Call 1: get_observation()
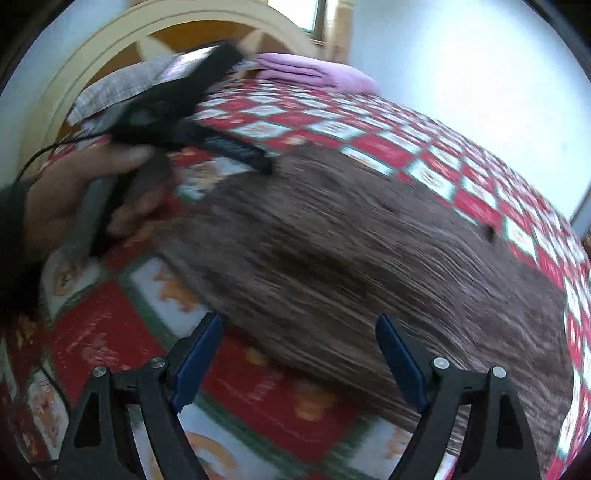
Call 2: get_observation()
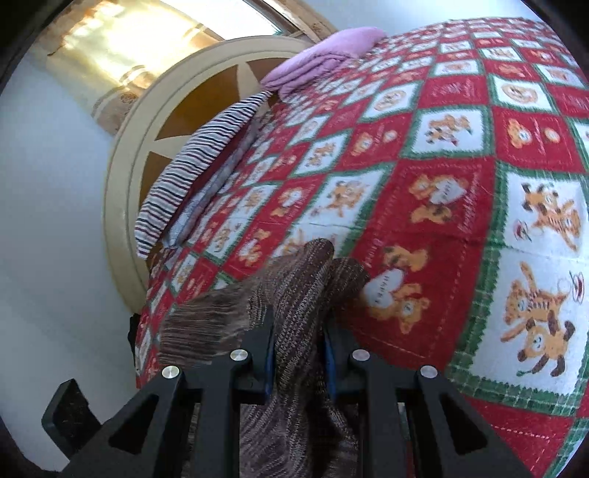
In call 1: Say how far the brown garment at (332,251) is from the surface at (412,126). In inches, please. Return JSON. {"answer_in": 24.9}
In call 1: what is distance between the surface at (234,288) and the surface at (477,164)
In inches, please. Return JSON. {"answer_in": 27.3}
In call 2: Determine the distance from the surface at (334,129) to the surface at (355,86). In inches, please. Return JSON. {"answer_in": 7.8}
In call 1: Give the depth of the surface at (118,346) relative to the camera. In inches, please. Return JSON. {"answer_in": 4.0}
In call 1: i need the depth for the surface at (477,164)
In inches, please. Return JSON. {"answer_in": 17.9}
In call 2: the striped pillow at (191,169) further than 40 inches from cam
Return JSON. {"answer": false}
